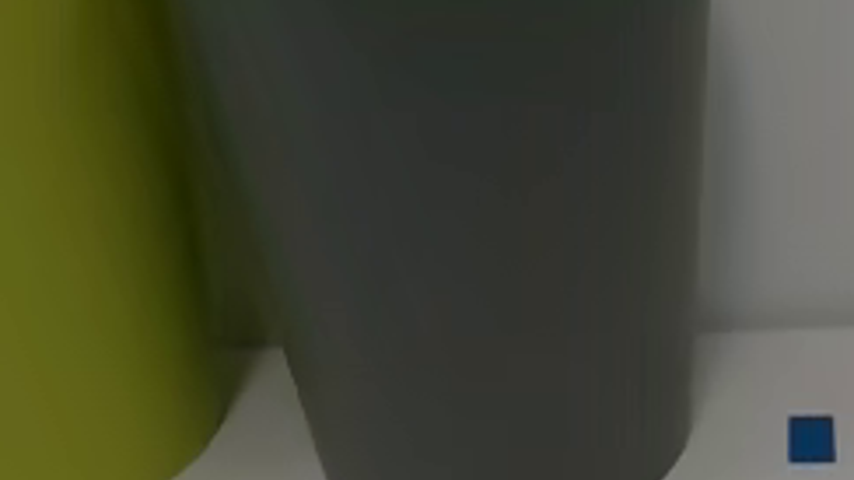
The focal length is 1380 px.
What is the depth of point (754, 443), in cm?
57.3
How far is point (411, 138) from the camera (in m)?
0.44
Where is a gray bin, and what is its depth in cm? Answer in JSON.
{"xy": [467, 215], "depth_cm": 45.5}
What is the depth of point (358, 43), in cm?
41.8
